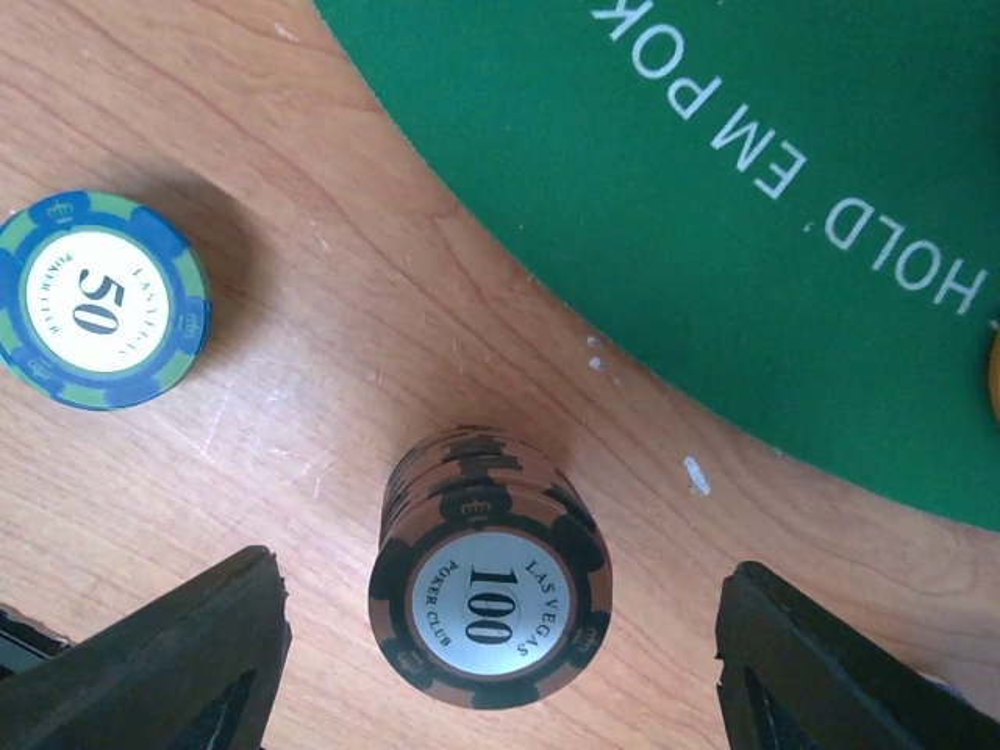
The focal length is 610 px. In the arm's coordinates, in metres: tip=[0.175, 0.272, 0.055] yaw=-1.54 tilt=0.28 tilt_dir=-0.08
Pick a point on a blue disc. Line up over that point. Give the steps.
Blue disc: pixel (105, 300)
Where the gripper would land: (507, 587)
Error right in the image ~ -0.074 m
Error up in the image ~ 0.043 m
Image right, in the arm's axes = (cos(yaw), sin(yaw)) = (cos(-1.54), sin(-1.54)) = (0.031, -1.000)
Image up, in the arm's axes = (-sin(yaw), cos(yaw)) = (1.000, 0.031)
Move = error right * image right + error up * image up = -0.074 * (0.031, -1.000) + 0.043 * (1.000, 0.031) = (0.041, 0.075) m
Goal = tip + move = (0.175, 0.272) + (0.041, 0.075) = (0.216, 0.347) m
Distance to move = sqrt(0.041**2 + 0.075**2) = 0.085 m
Already lined up (within 0.02 m)? 0.085 >= 0.02, so no
